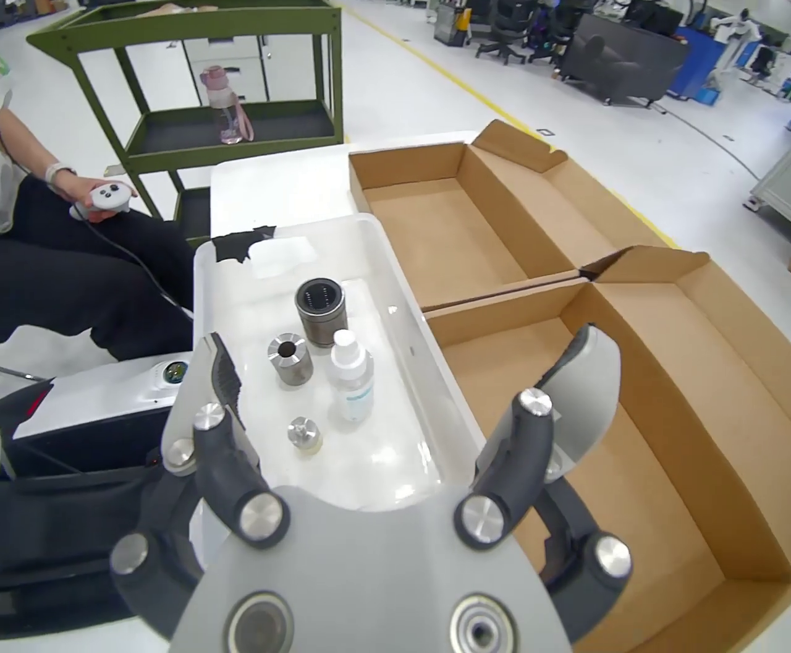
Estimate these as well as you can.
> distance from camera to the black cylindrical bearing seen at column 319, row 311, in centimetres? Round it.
29 cm
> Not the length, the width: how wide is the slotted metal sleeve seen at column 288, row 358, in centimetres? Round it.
3 cm
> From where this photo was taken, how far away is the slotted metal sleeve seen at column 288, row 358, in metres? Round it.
0.29 m
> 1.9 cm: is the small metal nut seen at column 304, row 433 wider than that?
yes
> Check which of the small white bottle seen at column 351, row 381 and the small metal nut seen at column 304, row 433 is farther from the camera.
the small metal nut
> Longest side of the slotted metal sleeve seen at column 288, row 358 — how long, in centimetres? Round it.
6 cm
